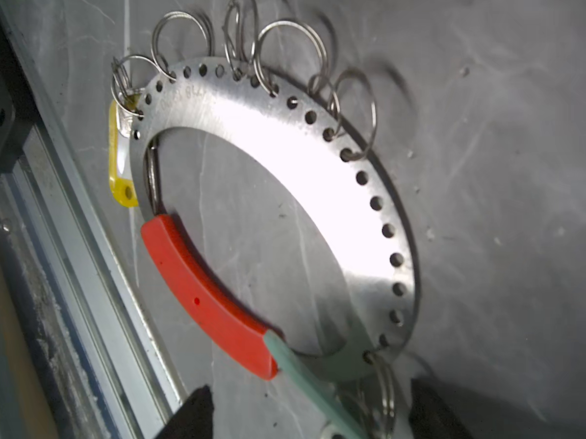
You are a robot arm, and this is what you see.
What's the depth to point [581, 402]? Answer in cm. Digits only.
7.6

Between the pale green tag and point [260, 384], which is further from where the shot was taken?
point [260, 384]

